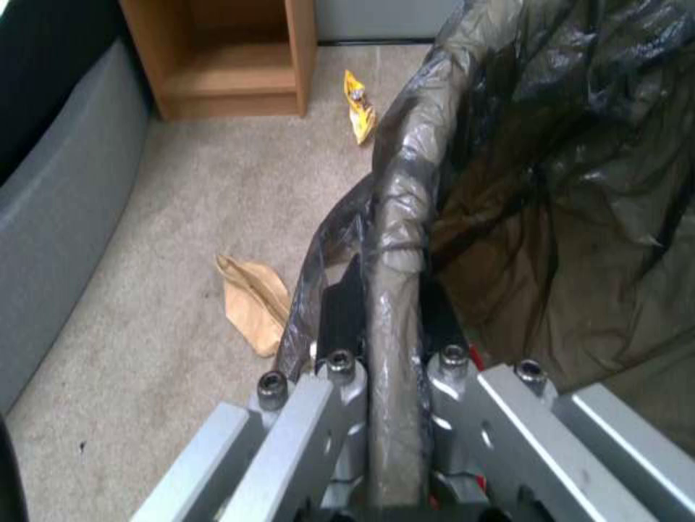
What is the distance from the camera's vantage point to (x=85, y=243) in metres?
0.670

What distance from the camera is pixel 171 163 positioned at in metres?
0.851

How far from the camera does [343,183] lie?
799 mm

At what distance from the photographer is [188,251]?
0.710 metres

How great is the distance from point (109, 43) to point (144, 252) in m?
0.362

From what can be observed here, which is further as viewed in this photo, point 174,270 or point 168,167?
point 168,167

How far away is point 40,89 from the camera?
61.2cm

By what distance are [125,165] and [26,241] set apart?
0.877ft

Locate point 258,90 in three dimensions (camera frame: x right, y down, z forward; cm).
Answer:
(-22.8, -33.5, 90.9)

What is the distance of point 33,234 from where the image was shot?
0.571m

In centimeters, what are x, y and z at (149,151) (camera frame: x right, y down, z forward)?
(-49.1, -21.0, 87.5)

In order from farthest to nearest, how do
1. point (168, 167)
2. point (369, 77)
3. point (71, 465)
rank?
point (369, 77), point (168, 167), point (71, 465)

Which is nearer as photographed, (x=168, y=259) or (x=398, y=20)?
(x=168, y=259)

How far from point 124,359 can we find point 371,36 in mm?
959

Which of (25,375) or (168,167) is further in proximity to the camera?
(168,167)

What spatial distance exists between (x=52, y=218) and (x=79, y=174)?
89 mm

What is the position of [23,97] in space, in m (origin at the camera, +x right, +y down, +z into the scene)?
(-0.538, -0.208, 0.584)

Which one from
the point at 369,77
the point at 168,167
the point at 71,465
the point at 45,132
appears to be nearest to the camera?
the point at 71,465

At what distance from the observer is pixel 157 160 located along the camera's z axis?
0.858m

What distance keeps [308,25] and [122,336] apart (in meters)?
0.722

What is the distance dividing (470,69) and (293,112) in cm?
84.8

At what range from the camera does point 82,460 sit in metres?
0.523

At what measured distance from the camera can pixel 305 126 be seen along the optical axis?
90.8 centimetres
